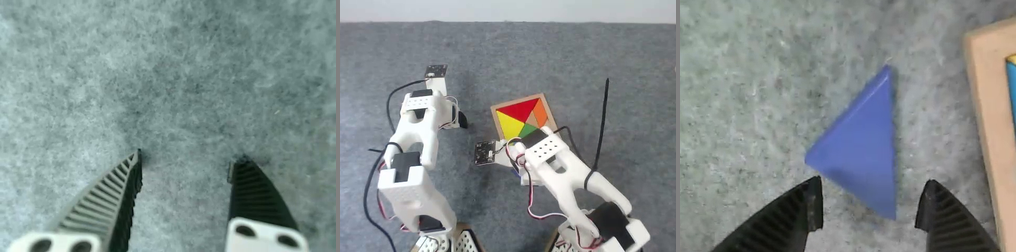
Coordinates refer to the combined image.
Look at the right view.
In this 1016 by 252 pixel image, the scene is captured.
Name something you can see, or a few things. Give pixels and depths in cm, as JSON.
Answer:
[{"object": "blue triangle", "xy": [861, 146], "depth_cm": 14.0}, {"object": "wooden tray", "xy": [985, 105], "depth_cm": 12.6}]

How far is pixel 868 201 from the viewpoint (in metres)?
0.153

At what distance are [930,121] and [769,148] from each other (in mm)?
67

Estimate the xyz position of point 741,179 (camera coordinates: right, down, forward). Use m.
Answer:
(-0.047, 0.023, 0.148)

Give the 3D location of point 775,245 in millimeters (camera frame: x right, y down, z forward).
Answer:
(-20, 33, 93)

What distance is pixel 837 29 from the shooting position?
123mm

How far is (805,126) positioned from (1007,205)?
92 mm

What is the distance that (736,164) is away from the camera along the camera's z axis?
145 mm

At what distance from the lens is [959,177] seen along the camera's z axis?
14.9 centimetres

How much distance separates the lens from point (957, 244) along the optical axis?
0.094 metres

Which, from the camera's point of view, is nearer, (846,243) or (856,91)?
(856,91)

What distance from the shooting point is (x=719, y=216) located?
158mm

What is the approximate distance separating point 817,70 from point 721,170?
0.203 ft

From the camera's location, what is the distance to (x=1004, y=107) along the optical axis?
0.126m

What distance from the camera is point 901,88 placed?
0.447ft

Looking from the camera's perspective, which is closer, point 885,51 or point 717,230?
point 885,51

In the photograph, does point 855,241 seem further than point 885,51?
Yes
